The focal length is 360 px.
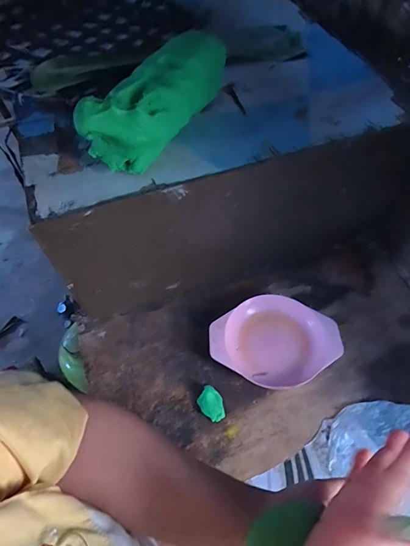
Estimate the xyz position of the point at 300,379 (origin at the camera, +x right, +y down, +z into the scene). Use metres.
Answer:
(0.133, 0.149, 0.501)

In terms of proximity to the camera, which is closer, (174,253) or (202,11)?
(174,253)

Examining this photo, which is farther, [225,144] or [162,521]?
[225,144]

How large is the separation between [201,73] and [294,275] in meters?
0.35

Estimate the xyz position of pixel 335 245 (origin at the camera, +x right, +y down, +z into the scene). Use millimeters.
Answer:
(237, -51, 654)

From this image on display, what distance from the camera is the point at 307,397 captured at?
1.681 ft

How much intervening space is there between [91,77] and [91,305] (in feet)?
1.09

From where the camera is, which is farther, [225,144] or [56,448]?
[225,144]

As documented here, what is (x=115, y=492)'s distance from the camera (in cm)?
26.9

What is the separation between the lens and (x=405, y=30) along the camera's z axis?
2.213ft

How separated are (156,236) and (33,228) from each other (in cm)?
14.5

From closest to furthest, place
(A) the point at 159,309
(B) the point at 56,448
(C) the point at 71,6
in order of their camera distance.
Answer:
1. (B) the point at 56,448
2. (A) the point at 159,309
3. (C) the point at 71,6

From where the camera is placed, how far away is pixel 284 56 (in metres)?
0.57

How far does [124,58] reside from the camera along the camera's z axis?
1.757ft

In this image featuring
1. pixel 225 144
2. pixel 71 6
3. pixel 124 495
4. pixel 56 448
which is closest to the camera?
pixel 56 448

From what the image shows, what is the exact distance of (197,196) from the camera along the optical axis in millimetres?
435

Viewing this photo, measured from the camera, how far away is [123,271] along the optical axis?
0.50 m

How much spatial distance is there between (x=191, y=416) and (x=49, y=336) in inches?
41.60

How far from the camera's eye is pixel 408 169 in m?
0.53

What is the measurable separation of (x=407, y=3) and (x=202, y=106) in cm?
49.6

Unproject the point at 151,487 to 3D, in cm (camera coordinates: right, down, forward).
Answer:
(-4.1, 16.6, 27.8)

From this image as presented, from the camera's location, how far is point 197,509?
0.28 meters

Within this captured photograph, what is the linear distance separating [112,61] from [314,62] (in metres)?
0.30
